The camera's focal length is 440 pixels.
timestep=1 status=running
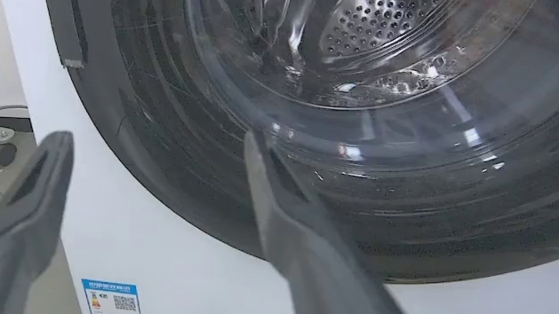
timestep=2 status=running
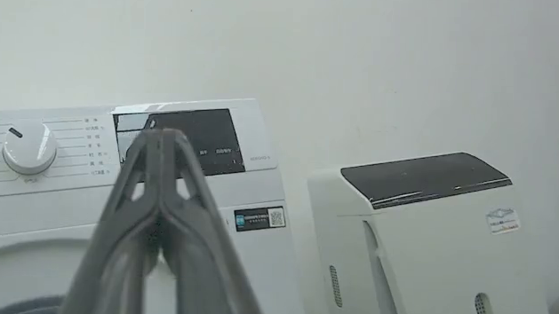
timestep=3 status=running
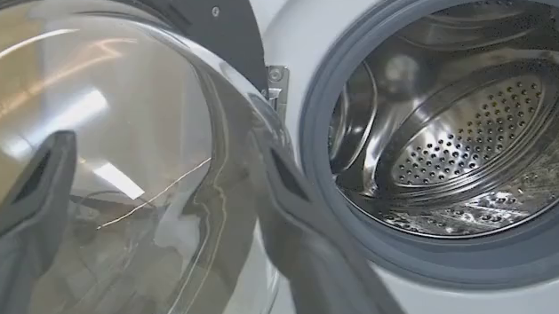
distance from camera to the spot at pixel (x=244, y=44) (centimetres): 35
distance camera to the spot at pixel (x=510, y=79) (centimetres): 78
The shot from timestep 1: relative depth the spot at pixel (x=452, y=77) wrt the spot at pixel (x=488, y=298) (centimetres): -10
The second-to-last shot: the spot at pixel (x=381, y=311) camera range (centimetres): 85
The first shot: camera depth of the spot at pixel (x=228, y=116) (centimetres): 37
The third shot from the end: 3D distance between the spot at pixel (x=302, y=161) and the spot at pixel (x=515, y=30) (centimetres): 19
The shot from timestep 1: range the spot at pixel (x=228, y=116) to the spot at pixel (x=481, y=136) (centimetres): 21
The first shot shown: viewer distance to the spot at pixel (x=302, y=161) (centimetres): 40
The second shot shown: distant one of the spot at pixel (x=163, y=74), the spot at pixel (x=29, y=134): spot at pixel (x=163, y=74)
